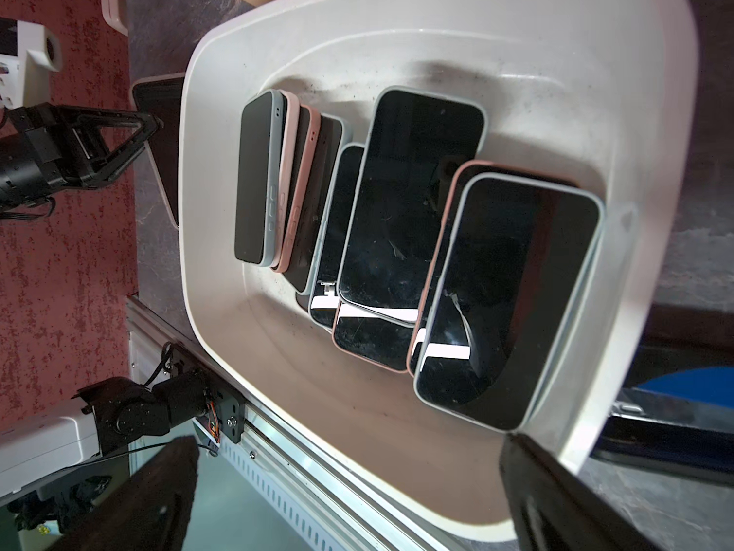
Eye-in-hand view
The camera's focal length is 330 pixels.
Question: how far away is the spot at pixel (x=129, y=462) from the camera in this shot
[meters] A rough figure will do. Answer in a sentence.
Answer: Its depth is about 0.39 metres.

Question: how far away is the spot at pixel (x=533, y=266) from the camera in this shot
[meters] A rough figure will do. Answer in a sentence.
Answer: Its depth is about 0.20 metres.

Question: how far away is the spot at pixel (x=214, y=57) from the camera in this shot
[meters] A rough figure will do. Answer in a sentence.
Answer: Its depth is about 0.28 metres.

